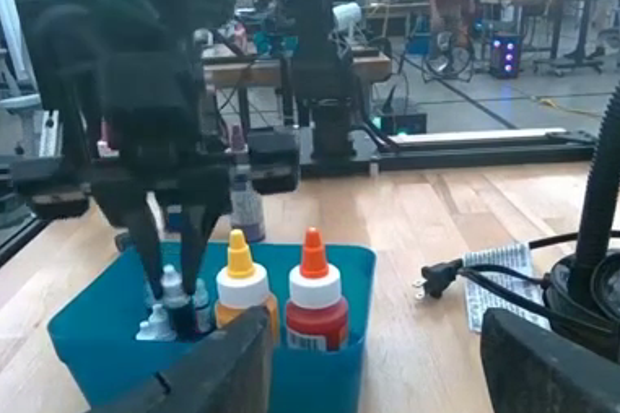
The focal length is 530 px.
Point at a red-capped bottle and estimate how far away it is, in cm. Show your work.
Pixel: (316, 306)
Opposite edges: (317, 230), (317, 348)
Apparent size = 348 − 230 = 118 px
Actual size ≈ 6.2 cm
Depth = focal length × actual size / apparent size = 530 × 6.2 / 118 = 27.8 cm
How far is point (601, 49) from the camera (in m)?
3.991
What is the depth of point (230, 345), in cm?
8.6
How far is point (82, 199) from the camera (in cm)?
34.6
